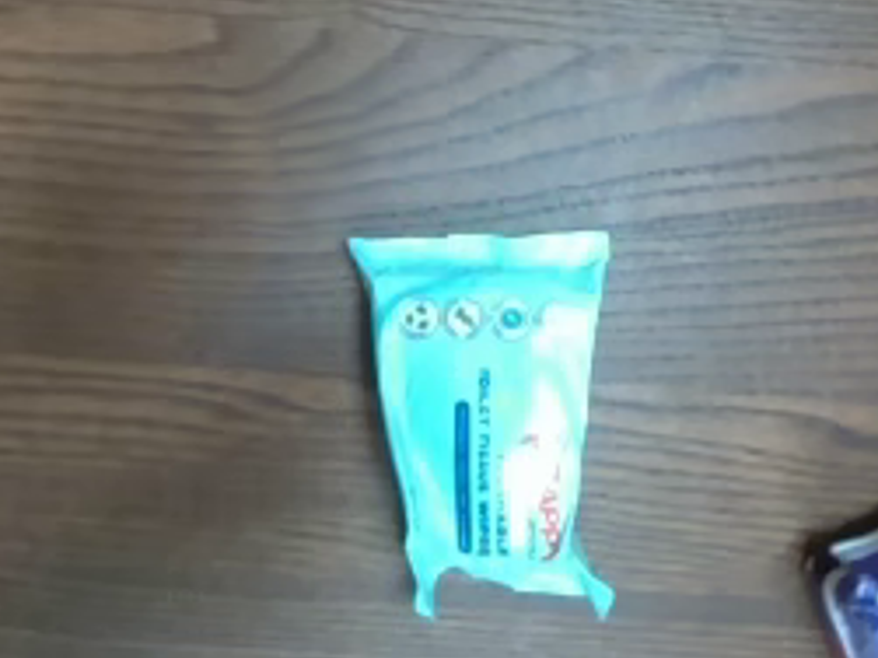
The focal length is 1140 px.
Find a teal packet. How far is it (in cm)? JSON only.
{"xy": [480, 302], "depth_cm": 37.7}
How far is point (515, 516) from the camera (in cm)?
36.8
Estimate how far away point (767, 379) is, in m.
0.408
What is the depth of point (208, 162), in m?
0.401
